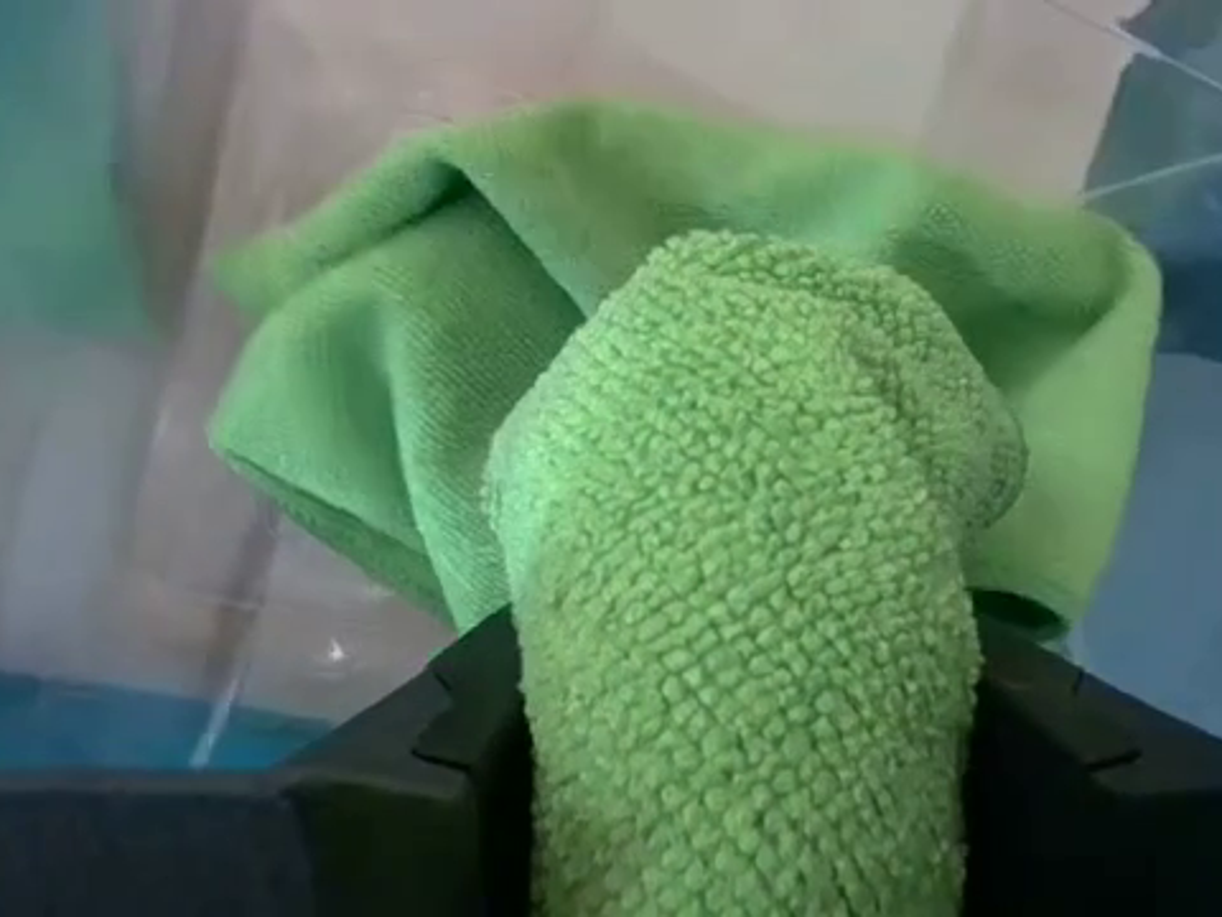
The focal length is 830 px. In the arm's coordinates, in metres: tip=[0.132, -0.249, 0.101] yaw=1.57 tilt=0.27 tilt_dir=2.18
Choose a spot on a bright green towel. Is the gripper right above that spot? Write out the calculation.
Bright green towel: at (683, 332)
Where the gripper would land: (738, 609)
Error right in the image ≈ -0.013 m
Error up in the image ≈ 0.037 m
Image right, in the arm's axes = (cos(yaw), sin(yaw)) = (cos(1.57), sin(1.57)) = (0.001, 1.000)
Image up, in the arm's axes = (-sin(yaw), cos(yaw)) = (-1.000, 0.001)
Move = error right × image right + error up × image up = -0.013 × (0.001, 1.000) + 0.037 × (-1.000, 0.001) = (-0.037, -0.013) m
Target = tip + move = (0.132, -0.249) + (-0.037, -0.013) = (0.095, -0.262) m
Length of the move = √((-0.037)² + (-0.013)²) = 0.039 m
Lined up (within 0.02 m)? 0.039 ≥ 0.02, so no
